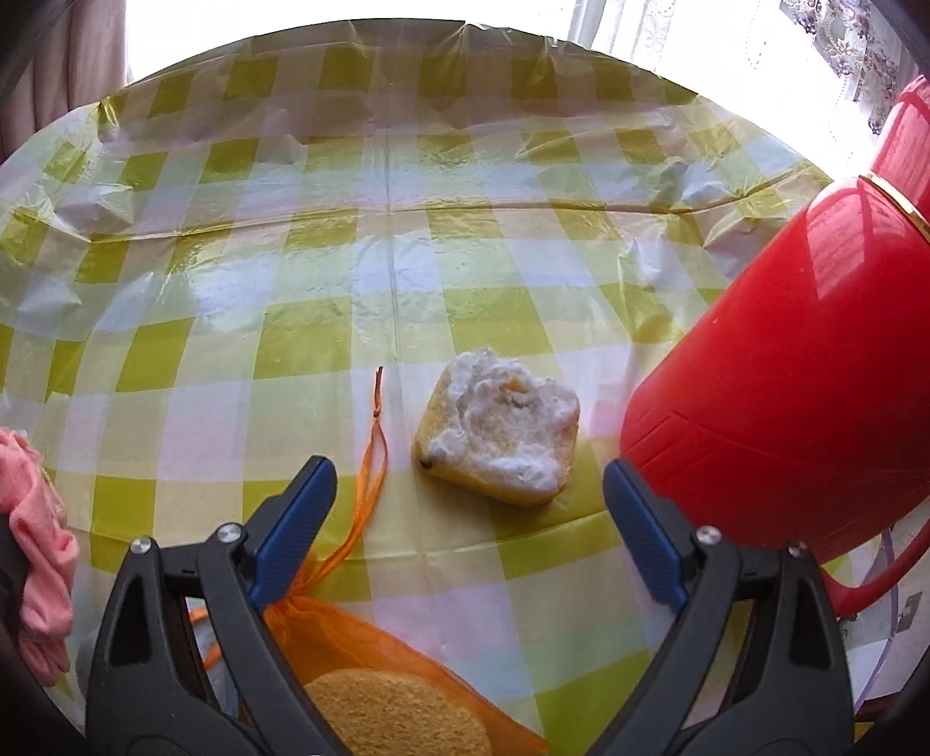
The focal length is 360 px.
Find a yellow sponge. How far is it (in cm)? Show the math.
Location: (500, 442)
Edge pixels: (429, 399), (573, 457)
Apparent span = sqrt((573 - 429)**2 + (457 - 399)**2) = 155 px
True span ~ 6.4 cm
Distance from the camera = focal length * true span / apparent span = 360 * 6.4 / 155 = 14.9 cm
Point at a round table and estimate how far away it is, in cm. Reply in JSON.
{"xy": [406, 245], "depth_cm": 24.3}
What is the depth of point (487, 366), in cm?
15.2
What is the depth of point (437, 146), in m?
0.32
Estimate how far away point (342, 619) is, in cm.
10.0
